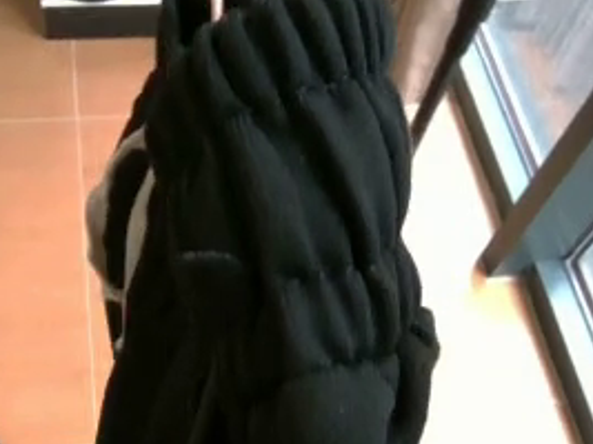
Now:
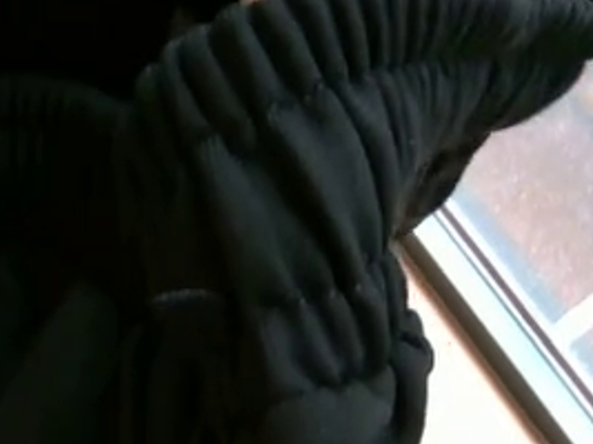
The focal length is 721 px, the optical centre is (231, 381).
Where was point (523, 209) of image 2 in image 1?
out of view
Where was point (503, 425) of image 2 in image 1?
out of view
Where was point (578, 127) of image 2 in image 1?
out of view
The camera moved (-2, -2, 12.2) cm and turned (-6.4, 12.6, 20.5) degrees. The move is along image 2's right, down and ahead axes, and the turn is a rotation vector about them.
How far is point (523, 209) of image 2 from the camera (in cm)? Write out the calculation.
Same point in image 1: out of view, so can't triangulate
Depth ≈ 121.9 cm
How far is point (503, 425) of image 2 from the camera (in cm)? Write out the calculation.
Same point in image 1: out of view, so can't triangulate
Depth ≈ 128.3 cm
